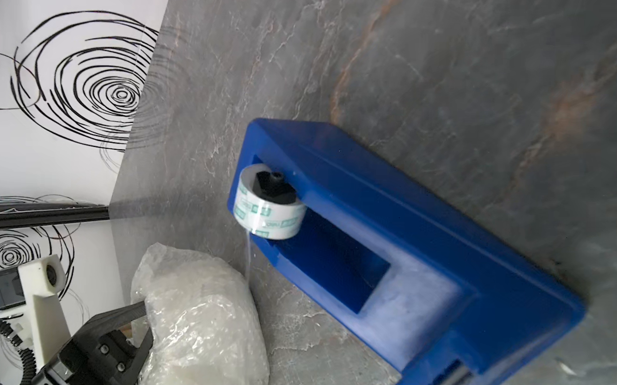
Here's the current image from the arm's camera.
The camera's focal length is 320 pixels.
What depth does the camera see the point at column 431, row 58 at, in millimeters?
179
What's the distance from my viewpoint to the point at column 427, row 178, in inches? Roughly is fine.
7
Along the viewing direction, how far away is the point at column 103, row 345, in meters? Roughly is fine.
0.24
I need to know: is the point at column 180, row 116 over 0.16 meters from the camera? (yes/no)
Yes
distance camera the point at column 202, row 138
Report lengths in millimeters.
360
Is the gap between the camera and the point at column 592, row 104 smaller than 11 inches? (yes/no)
Yes
